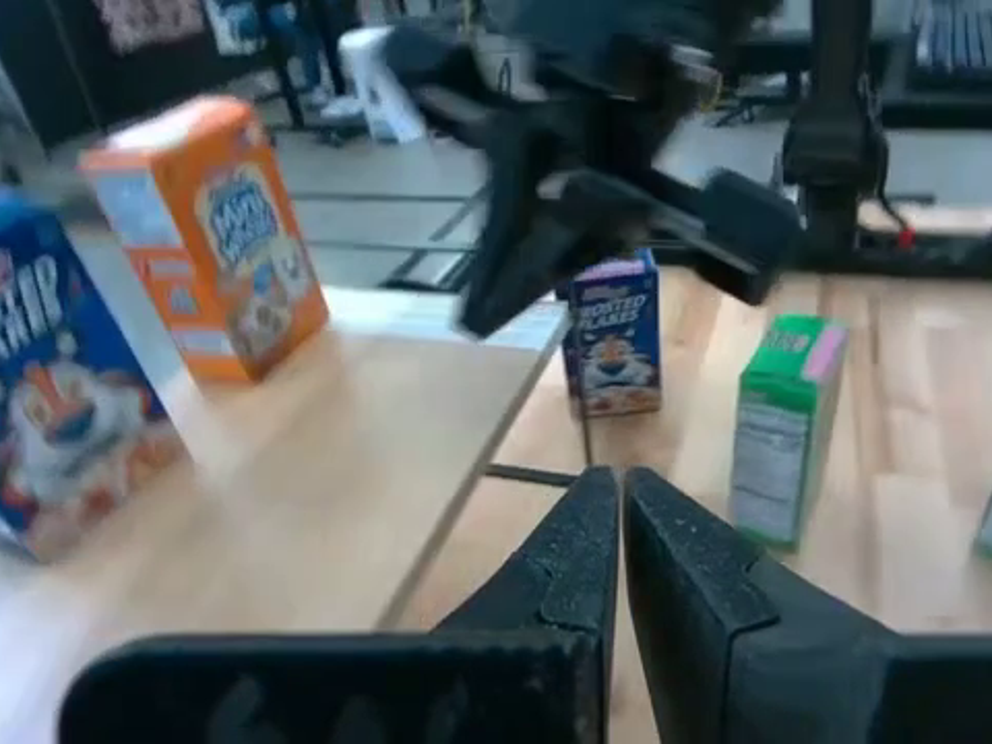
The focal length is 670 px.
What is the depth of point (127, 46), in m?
4.428
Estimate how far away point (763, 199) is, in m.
0.233
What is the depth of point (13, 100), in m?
3.934
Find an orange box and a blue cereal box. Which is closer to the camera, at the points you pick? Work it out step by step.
Orange box: at (182, 174), depth ≈ 29.2 cm
Blue cereal box: at (29, 424), depth ≈ 24.2 cm
Depths: 24.2 < 29.2
Answer: blue cereal box
